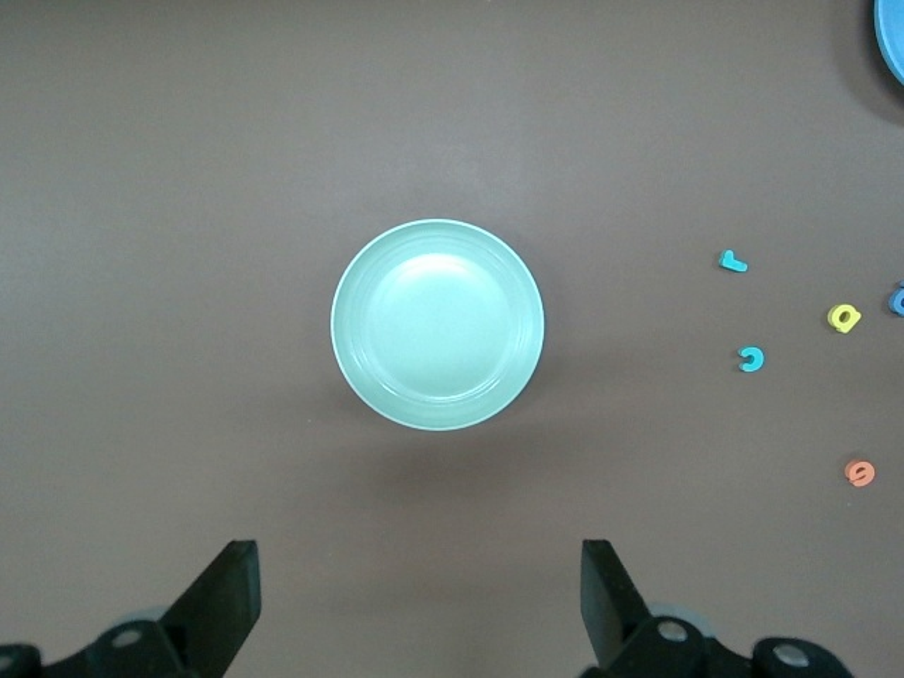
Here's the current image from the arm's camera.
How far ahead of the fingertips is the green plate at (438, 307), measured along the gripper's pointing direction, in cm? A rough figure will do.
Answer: Close to 36 centimeters.
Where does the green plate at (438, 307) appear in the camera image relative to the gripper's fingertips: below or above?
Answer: In the camera image, the green plate at (438, 307) is above the gripper's fingertips.
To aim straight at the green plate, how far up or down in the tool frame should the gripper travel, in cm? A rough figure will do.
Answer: Just 7 centimeters up.
